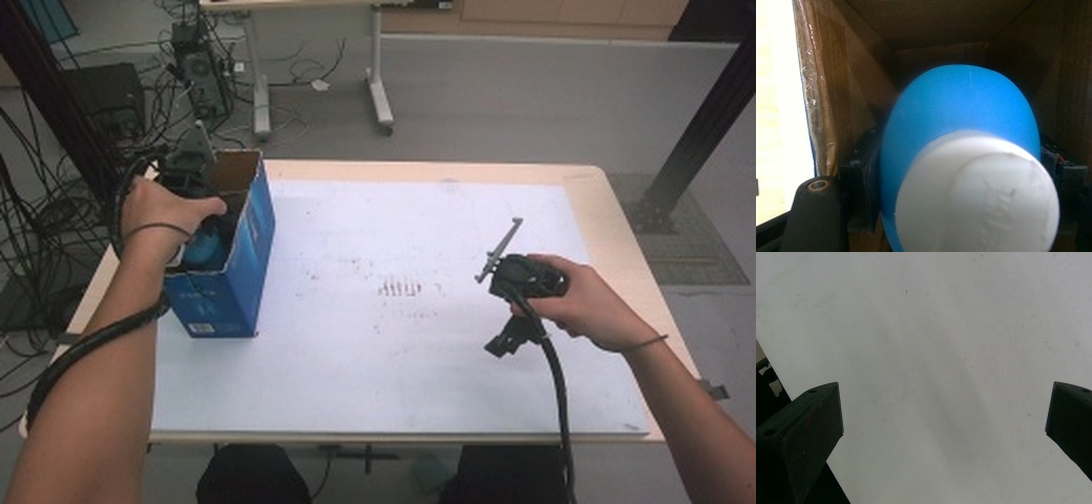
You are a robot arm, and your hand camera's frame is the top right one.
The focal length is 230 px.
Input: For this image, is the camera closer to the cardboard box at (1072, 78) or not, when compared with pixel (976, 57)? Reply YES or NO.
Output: YES
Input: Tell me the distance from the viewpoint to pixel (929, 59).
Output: About 21.7 centimetres
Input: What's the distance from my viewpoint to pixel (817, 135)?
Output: About 6.3 centimetres
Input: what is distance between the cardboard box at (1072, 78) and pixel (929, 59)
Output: About 14.7 centimetres
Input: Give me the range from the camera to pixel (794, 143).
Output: About 23.7 centimetres
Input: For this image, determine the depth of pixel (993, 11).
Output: About 10.8 centimetres
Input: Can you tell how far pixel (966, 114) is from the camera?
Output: About 7.2 centimetres
